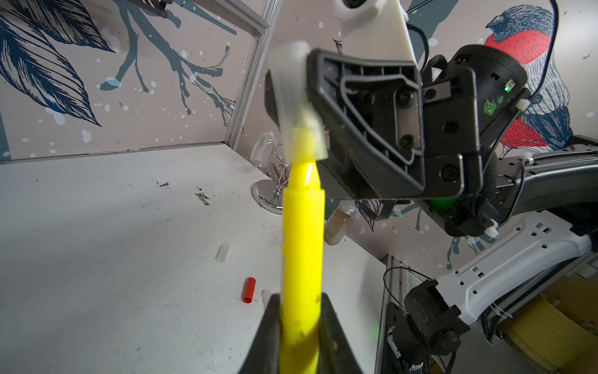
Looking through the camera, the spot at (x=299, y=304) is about 2.6in away.
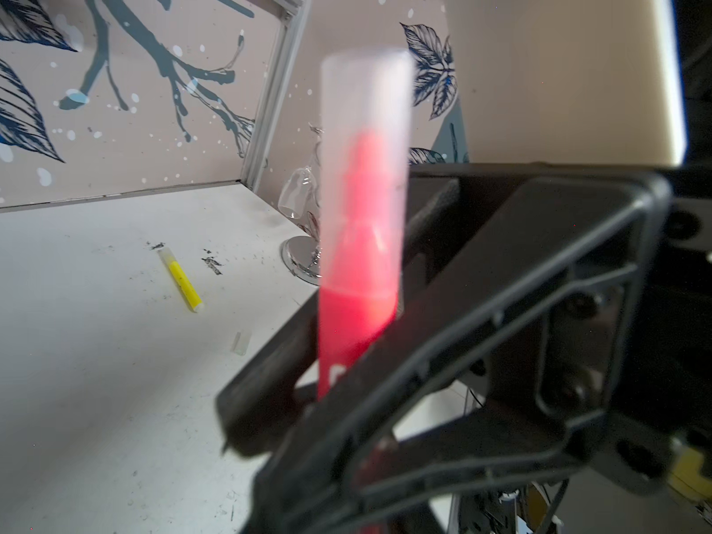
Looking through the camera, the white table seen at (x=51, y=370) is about 11.5in away.
